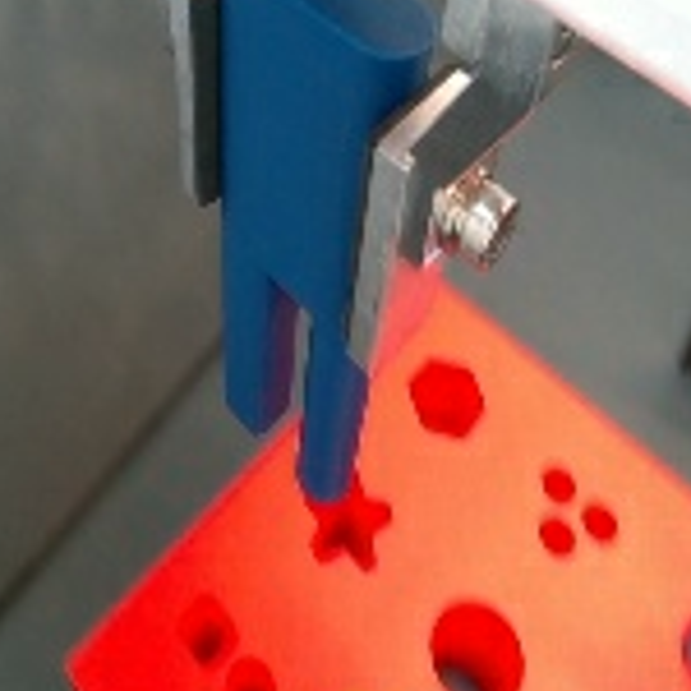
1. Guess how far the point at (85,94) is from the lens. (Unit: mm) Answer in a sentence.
The distance from the camera to the point at (85,94) is 360 mm.
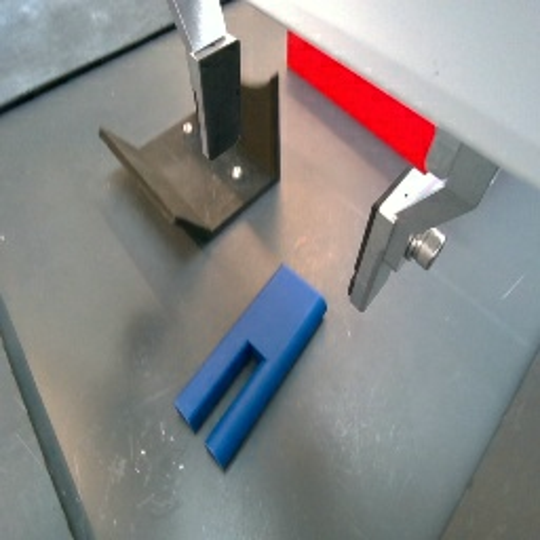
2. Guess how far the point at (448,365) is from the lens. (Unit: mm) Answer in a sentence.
The distance from the camera to the point at (448,365) is 207 mm.
